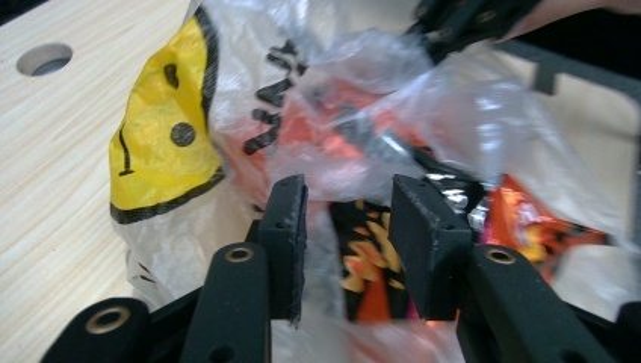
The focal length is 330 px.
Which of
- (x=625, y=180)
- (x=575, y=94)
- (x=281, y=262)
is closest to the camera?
(x=281, y=262)

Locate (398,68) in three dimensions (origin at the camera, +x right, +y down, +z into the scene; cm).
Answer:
(4.5, -6.5, 18.9)

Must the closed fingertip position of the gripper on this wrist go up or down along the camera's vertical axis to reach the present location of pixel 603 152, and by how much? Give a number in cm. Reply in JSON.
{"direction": "up", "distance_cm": 3.2}

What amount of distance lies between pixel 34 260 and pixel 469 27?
30.5cm

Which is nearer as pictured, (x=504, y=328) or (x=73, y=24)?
(x=504, y=328)

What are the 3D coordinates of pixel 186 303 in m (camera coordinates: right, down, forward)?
(-0.026, 0.024, 0.064)

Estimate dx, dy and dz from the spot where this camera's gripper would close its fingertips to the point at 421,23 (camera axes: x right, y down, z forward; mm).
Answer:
(51, -103, 82)

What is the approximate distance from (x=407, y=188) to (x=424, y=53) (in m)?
0.126

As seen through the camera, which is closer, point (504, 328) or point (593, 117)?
point (504, 328)

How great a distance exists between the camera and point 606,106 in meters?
0.296

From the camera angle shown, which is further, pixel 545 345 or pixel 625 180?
pixel 625 180

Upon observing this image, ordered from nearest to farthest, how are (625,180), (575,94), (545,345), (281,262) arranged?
(545,345) < (281,262) < (625,180) < (575,94)

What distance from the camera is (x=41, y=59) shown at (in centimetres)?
33.2

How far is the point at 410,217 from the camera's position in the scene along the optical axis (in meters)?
0.090

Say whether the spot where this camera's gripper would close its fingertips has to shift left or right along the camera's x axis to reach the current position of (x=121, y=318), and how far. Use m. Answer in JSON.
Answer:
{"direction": "left", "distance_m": 0.043}

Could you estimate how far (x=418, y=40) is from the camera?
0.624 ft

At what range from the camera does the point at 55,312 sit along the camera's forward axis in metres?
0.201

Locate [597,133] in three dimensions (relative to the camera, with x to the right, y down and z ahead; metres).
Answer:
(0.239, -0.041, 0.281)

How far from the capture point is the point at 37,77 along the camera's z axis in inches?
12.09

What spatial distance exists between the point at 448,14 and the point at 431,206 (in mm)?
144

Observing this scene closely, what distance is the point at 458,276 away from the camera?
7.6 cm

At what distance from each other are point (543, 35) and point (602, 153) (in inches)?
5.97

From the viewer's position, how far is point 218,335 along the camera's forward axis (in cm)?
5.0

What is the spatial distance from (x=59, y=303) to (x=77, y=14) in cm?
32.0

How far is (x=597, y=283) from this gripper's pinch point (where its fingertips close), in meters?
0.211

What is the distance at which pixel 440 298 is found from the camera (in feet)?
0.254
